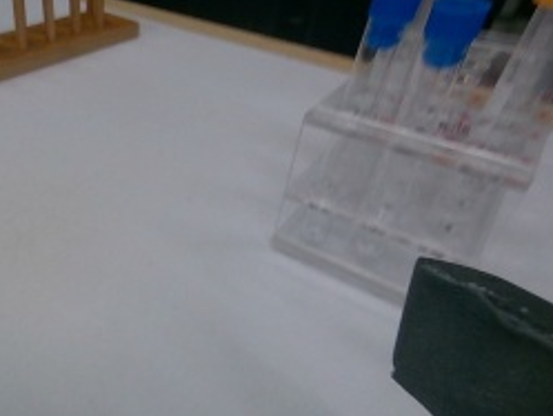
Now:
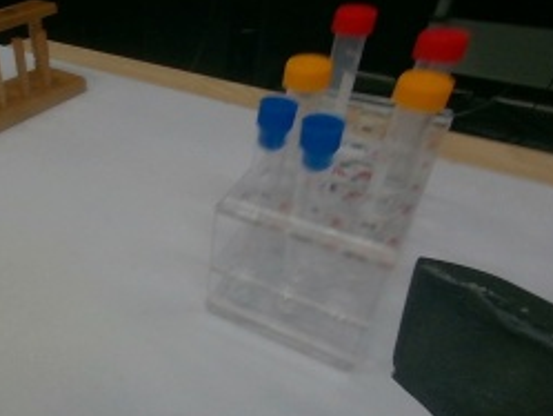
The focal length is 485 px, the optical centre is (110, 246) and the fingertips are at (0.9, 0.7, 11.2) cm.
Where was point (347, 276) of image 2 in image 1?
[458, 200]
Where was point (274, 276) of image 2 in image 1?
[362, 203]
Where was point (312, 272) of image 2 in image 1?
[411, 196]
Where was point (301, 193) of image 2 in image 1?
[413, 97]
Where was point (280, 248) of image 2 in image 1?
[378, 166]
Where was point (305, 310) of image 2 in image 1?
[389, 248]
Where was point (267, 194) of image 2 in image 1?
[369, 102]
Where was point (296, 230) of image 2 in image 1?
[402, 141]
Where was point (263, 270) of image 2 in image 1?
[349, 195]
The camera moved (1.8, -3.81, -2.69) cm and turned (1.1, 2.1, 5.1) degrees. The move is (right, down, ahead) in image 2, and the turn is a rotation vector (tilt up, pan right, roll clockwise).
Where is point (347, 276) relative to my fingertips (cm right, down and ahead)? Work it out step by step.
In image 1: (458, 200)
Lens distortion: small
With the camera's turn undone = (458, 200) rotated by (-1.1, -2.1, -5.1) degrees = (426, 181)
Disparity in y = 181 − 276 = -95 px
Pixels from centre = 181 − 246 = -65 px
Depth = (focal length × move down − pixels from centre × move ahead) ÷ disparity = (485 × (-3.81) − (-65) × (-2.69)) ÷ (-95) = (-1847.85 − 174.85) ÷ (-95) = -2022.7 ÷ (-95) = 21.3 cm
Right of the camera = (x − centre x) × depth ÷ focal length = (347 − 110) × 21.3 ÷ 485 = 10.4 cm
Down from the camera = (y − centre y) × depth ÷ focal length = (276 − 246) × 21.3 ÷ 485 = 1.3 cm
From the fingertips = (right, down, depth) − fingertips = (10.4, 1.3, 21.3) − (0.9, 0.7, 11.2) = (9.5, 0.6, 10.1) cm
Between the fingers? no
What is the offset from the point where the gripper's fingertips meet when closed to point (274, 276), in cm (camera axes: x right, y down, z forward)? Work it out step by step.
In image 1: (362, 203)
Lens distortion: small
With the camera's turn undone = (362, 203) rotated by (-1.1, -2.1, -5.1) degrees = (335, 192)
Disparity in y = 192 − 276 = -84 px
Pixels from centre = 192 − 246 = -54 px
Depth = (focal length × move down − pixels from centre × move ahead) ÷ disparity = (485 × (-3.81) − (-54) × (-2.69)) ÷ (-84) = (-1847.85 − 145.26) ÷ (-84) = -1993.11 ÷ (-84) = 23.7 cm
Right of the camera = (x − centre x) × depth ÷ focal length = (274 − 110) × 23.7 ÷ 485 = 8.0 cm
Down from the camera = (y − centre y) × depth ÷ focal length = (276 − 246) × 23.7 ÷ 485 = 1.5 cm
From the fingertips = (right, down, depth) − fingertips = (8.0, 1.5, 23.7) − (0.9, 0.7, 11.2) = (7.1, 0.8, 12.5) cm
Between the fingers? no
